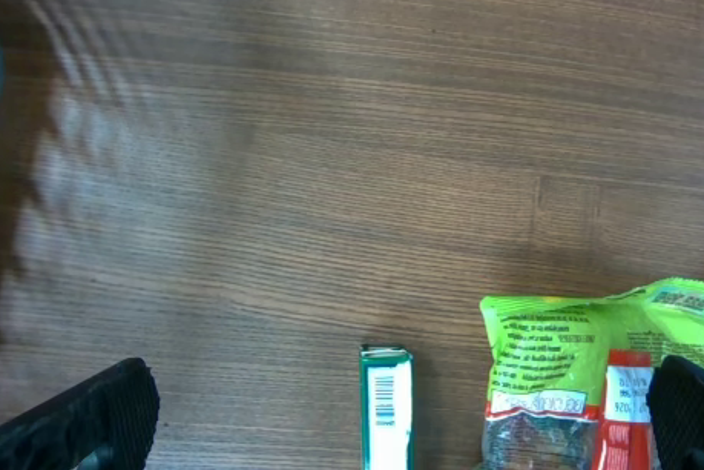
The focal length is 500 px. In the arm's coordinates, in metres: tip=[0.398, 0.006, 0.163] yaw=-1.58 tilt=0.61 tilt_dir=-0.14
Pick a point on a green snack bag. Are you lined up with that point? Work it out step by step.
Green snack bag: pixel (552, 335)
Spot straight below the gripper: (373, 317)
Gap right in the picture ≈ 0.085 m
Gap up in the picture ≈ -0.005 m
Picture right, in the arm's axes = (cos(yaw), sin(yaw)) = (cos(-1.58), sin(-1.58)) = (-0.009, -1.000)
Picture up, in the arm's axes = (-sin(yaw), cos(yaw)) = (1.000, -0.009)
Move = gap right × picture right + gap up × picture up = 0.085 × (-0.009, -1.000) + (-0.005) × (1.000, -0.009) = (-0.006, -0.085) m
Target = tip + move = (0.398, 0.006) + (-0.006, -0.085) = (0.392, -0.079) m
Distance to move = √((-0.006)² + (-0.085)²) = 0.085 m
Lined up (within 0.02 m)? 0.085 ≥ 0.02, so no
